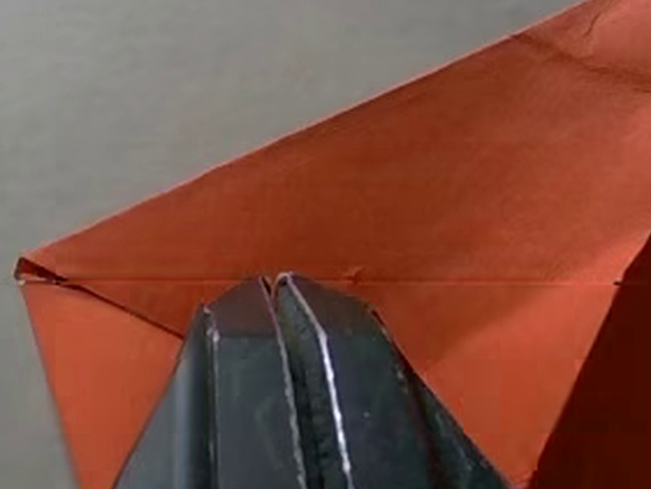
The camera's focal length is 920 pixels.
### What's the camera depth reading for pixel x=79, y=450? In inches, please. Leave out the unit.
4

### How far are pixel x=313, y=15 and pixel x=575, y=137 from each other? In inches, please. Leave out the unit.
3

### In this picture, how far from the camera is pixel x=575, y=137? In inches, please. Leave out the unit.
4

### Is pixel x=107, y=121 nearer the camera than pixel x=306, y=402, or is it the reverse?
pixel x=306, y=402

